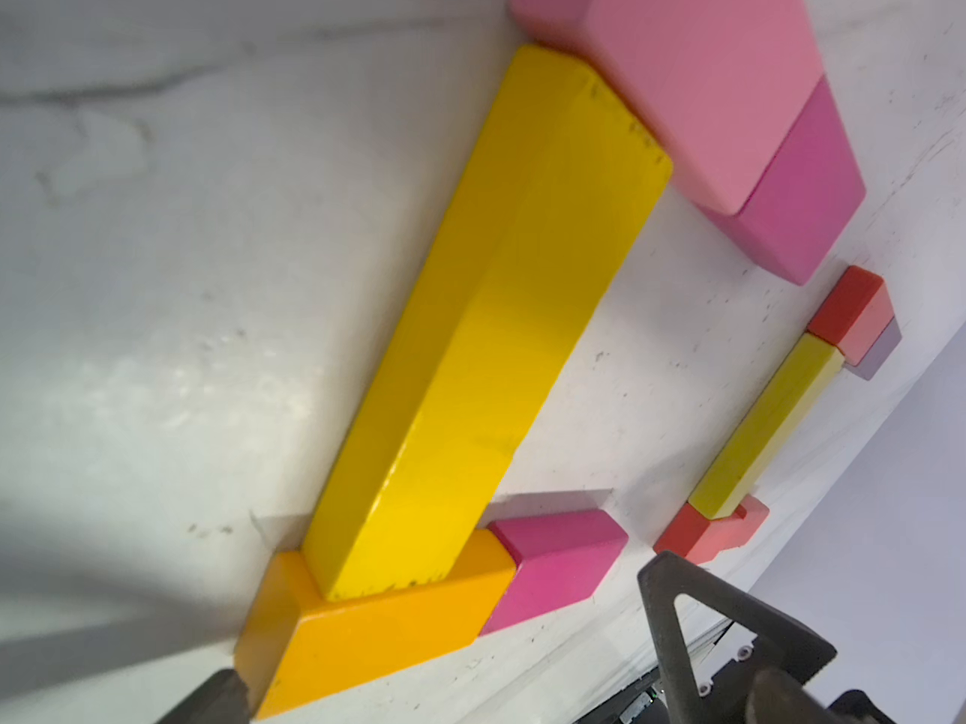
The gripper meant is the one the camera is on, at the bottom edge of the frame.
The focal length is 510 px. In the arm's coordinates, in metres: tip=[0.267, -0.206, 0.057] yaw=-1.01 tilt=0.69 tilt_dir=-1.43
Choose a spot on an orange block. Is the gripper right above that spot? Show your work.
Orange block: at (388, 631)
Where the gripper would land: (431, 590)
Offset right in the image ≈ -0.011 m
Offset up in the image ≈ -0.004 m
Image right, in the arm's axes = (cos(yaw), sin(yaw)) = (cos(-1.01), sin(-1.01)) = (0.532, -0.847)
Image up, in the arm's axes = (-sin(yaw), cos(yaw)) = (0.847, 0.532)
Move = offset right × image right + offset up × image up = -0.011 × (0.532, -0.847) + (-0.004) × (0.847, 0.532) = (-0.009, 0.007) m
Target = tip + move = (0.267, -0.206) + (-0.009, 0.007) = (0.258, -0.199) m
Length of the move = √((-0.009)² + 0.007²) = 0.011 m
Lined up (within 0.02 m)? 0.011 < 0.02, so yes
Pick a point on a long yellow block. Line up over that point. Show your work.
Long yellow block: at (481, 319)
Where the gripper would land: (431, 590)
Offset right in the image ≈ 0.014 m
Offset up in the image ≈ 0.061 m
Image right, in the arm's axes = (cos(yaw), sin(yaw)) = (cos(-1.01), sin(-1.01)) = (0.532, -0.847)
Image up, in the arm's axes = (-sin(yaw), cos(yaw)) = (0.847, 0.532)
Move = offset right × image right + offset up × image up = 0.014 × (0.532, -0.847) + 0.061 × (0.847, 0.532) = (0.059, 0.021) m
Target = tip + move = (0.267, -0.206) + (0.059, 0.021) = (0.326, -0.185) m
Length of the move = √(0.059² + 0.021²) = 0.063 m
Lined up already (within 0.02 m)? 0.063 ≥ 0.02, so no
